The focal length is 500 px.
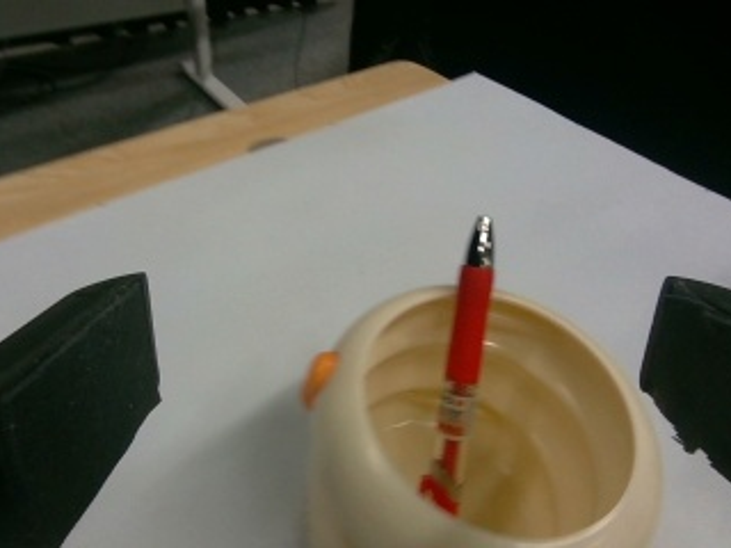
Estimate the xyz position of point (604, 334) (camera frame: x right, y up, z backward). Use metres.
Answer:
(0.141, -0.036, -0.297)

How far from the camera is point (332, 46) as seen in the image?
2.067 meters

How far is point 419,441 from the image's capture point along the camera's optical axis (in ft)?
0.760

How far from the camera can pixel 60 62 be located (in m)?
1.736

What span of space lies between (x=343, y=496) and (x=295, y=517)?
9.1 centimetres

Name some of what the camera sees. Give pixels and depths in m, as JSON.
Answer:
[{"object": "pen", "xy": [467, 332], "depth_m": 0.160}, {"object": "cup", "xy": [359, 455], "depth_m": 0.128}]

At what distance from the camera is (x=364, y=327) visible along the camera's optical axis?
0.515 ft

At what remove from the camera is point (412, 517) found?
0.391ft

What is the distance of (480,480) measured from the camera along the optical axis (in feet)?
0.712

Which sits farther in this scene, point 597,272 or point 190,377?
point 597,272

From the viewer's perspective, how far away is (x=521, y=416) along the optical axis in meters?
0.199

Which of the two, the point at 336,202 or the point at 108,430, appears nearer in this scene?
the point at 108,430

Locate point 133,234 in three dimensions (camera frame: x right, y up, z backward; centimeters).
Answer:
(-14.7, 2.5, -31.0)

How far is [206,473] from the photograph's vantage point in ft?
0.699

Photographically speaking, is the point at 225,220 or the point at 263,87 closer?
the point at 225,220

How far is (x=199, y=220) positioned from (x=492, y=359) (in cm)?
21.9

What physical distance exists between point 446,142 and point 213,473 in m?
0.323

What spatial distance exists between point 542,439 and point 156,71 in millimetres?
1942
